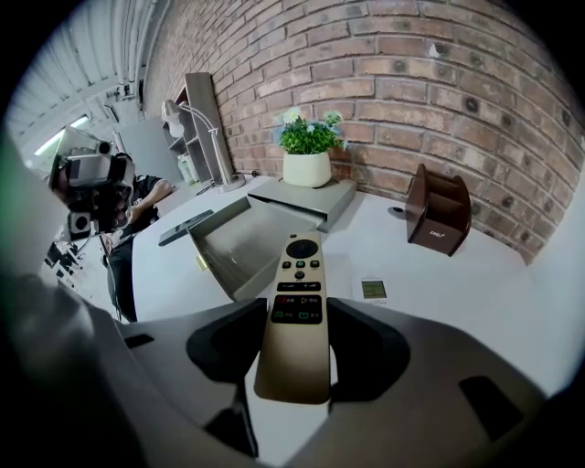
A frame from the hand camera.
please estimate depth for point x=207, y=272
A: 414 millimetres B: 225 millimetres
B
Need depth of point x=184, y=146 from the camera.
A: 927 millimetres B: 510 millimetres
A
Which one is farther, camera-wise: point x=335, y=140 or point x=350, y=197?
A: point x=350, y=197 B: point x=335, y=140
A
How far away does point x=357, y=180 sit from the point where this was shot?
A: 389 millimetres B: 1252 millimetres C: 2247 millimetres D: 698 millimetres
A
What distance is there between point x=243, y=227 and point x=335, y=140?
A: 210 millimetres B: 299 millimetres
B
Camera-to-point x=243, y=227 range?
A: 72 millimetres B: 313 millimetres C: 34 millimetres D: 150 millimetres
B
